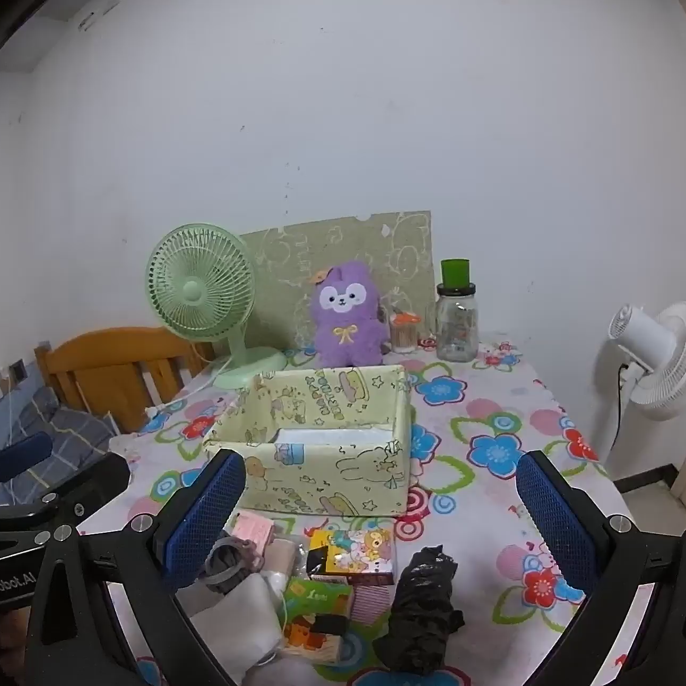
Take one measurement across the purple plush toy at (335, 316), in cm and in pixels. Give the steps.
Actual size ≈ 12.4 cm
Edges: (313, 319), (376, 311)
Apparent size = √((376 − 313)² + (319 − 311)²) = 64 px
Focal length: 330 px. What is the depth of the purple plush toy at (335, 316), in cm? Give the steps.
Distance from the camera = focal length × actual size / apparent size = 330 × 12.4 / 64 = 63.9 cm
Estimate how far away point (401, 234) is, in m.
0.64
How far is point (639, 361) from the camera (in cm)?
55.0
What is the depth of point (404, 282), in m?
0.68
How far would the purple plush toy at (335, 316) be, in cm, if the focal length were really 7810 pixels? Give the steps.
Distance from the camera = focal length × actual size / apparent size = 7810 × 12.4 / 64 = 1513.2 cm
